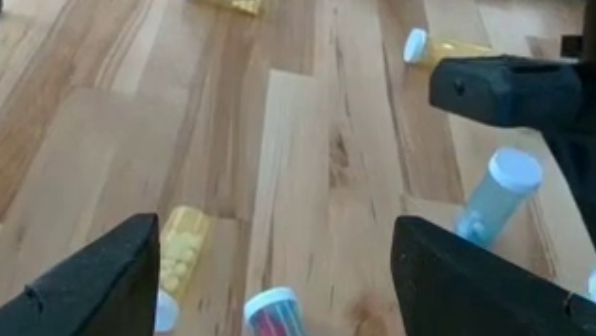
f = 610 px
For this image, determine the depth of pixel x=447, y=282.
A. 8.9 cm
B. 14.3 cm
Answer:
A.
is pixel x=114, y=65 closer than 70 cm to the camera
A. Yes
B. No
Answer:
A.
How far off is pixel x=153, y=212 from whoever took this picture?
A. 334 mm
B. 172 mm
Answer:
A.
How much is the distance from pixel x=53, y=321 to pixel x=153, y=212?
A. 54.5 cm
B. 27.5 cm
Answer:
B.
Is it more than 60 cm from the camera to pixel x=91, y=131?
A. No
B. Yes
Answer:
A.
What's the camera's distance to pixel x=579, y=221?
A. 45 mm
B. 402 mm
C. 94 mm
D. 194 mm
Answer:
B.
